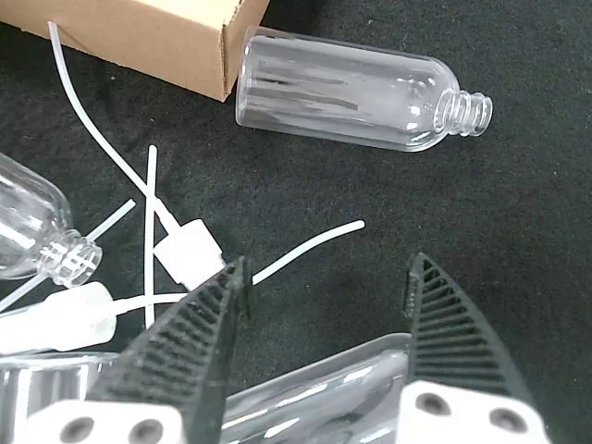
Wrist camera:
- What's the extra depth of the point at [522, 99] beyond the box-side bottle located at [341, 89]? (Unit: centimeters) No need to be exact.
= 5
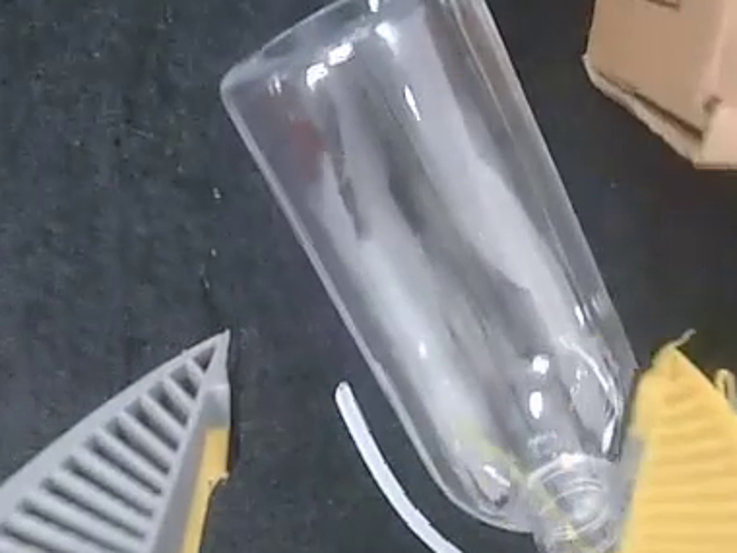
- What's the extra depth of the point at [280, 536] beyond the point at [12, 259]? (Unit: centimeters) No need to be exact.
= 3
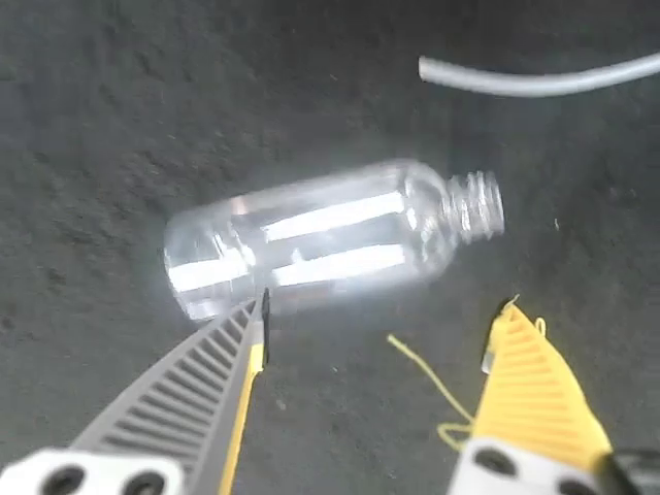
- What's the extra depth of the point at [298, 257] beyond the point at [132, 437]? (Unit: centimeters) No need to be exact.
= 12
